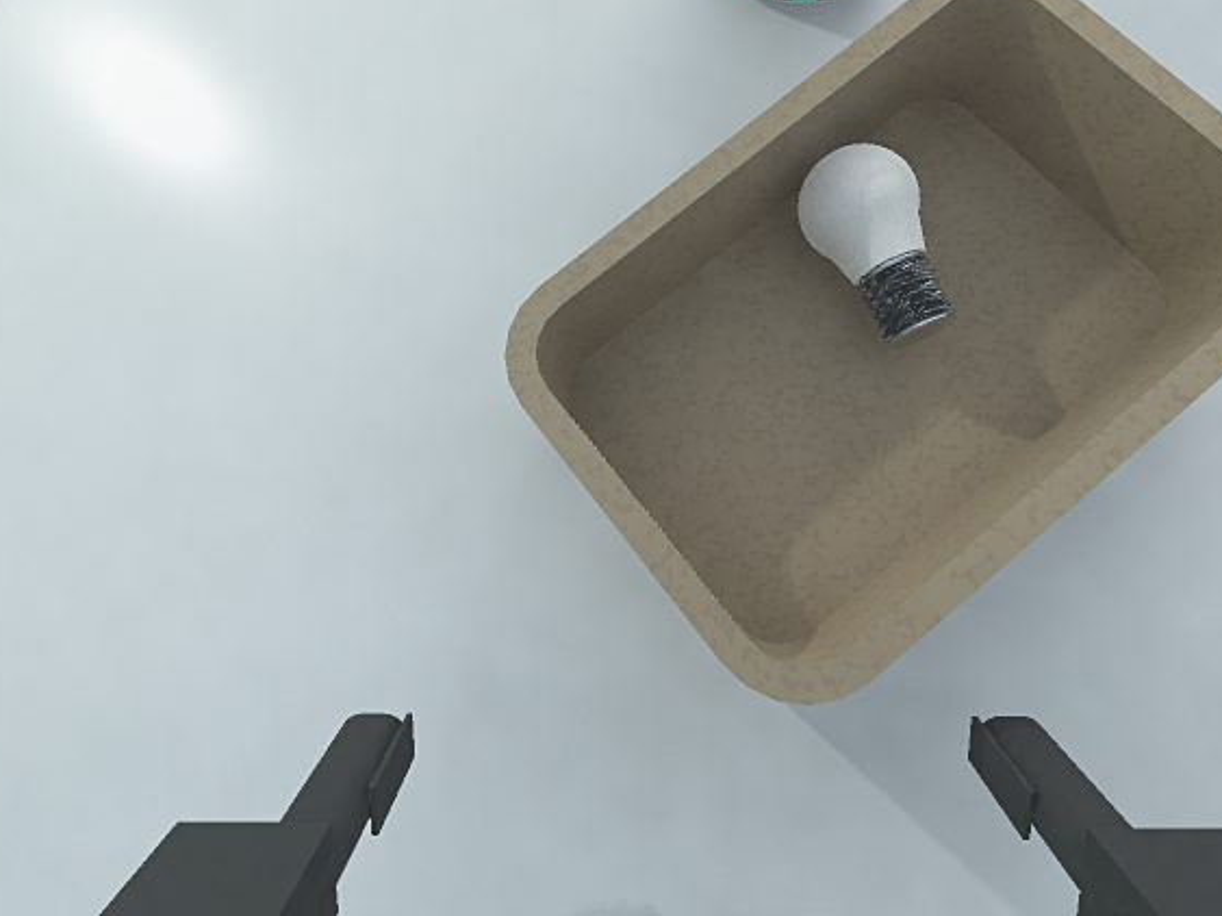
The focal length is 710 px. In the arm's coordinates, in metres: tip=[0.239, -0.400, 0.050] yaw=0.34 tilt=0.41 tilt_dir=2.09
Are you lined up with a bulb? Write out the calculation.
Bulb: pixel (875, 237)
Going straight down, the gripper lands at: (690, 707)
Gap right in the picture ~ 0.043 m
Gap up in the picture ~ 0.103 m
Picture right, in the arm's axes = (cos(yaw), sin(yaw)) = (cos(0.34), sin(0.34)) = (0.943, 0.333)
Picture up, in the arm's axes = (-sin(yaw), cos(yaw)) = (-0.333, 0.943)
Move = gap right * picture right + gap up * picture up = 0.043 * (0.943, 0.333) + 0.103 * (-0.333, 0.943) = (0.006, 0.111) m
Goal = tip + move = (0.239, -0.400) + (0.006, 0.111) = (0.245, -0.289) m
Length of the move = sqrt(0.006**2 + 0.111**2) = 0.111 m
Lined up (within 0.02 m)? 0.111 >= 0.02, so no
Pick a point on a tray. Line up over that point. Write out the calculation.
Tray: pixel (960, 430)
Going straight down, the gripper lands at: (690, 707)
Gap right in the picture ~ 0.065 m
Gap up in the picture ~ 0.063 m
Picture right, in the arm's axes = (cos(yaw), sin(yaw)) = (cos(0.34), sin(0.34)) = (0.943, 0.333)
Picture up, in the arm's axes = (-sin(yaw), cos(yaw)) = (-0.333, 0.943)
Move = gap right * picture right + gap up * picture up = 0.065 * (0.943, 0.333) + 0.063 * (-0.333, 0.943) = (0.040, 0.081) m
Goal = tip + move = (0.239, -0.400) + (0.040, 0.081) = (0.279, -0.319) m
Length of the move = sqrt(0.040**2 + 0.081**2) = 0.090 m
Lined up before moving (within 0.02 m)? 0.090 >= 0.02, so no
